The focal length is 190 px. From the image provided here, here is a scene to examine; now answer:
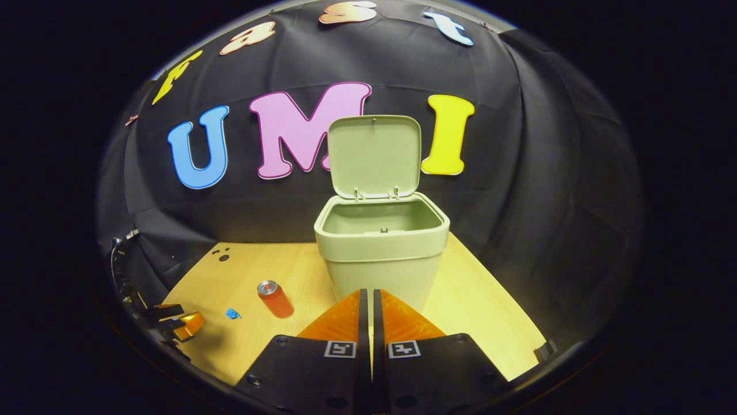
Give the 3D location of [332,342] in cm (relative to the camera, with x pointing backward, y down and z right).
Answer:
(-6.6, 6.9, -1.7)

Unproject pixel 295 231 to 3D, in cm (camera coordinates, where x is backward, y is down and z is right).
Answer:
(-66.0, 7.9, -27.5)

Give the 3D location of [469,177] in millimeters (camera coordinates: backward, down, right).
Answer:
(-561, -139, 349)

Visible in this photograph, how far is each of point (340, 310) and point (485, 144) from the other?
65.7 cm

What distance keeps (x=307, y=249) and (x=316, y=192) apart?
27.0 centimetres

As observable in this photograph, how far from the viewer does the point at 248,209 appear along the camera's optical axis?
1.902ft

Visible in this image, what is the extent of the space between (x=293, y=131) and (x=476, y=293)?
717mm

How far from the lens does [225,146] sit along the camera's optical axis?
42.3 centimetres

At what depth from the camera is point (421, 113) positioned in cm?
43.8

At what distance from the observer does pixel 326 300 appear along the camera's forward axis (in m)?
0.439

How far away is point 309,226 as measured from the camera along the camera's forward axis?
0.643m

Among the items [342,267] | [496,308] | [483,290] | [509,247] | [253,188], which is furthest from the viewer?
[509,247]

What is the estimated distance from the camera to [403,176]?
1.270ft

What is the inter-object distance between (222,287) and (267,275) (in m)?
0.194

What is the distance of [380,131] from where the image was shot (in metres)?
0.342

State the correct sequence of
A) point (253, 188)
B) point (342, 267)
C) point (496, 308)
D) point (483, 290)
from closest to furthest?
point (342, 267) → point (496, 308) → point (483, 290) → point (253, 188)

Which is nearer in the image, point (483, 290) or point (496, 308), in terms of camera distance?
point (496, 308)

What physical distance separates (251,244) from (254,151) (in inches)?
19.23

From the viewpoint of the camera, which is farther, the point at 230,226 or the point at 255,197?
the point at 230,226

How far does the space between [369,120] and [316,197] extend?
331 mm

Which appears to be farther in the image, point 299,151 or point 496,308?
point 299,151

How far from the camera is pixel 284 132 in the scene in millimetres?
439

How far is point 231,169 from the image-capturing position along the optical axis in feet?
1.562
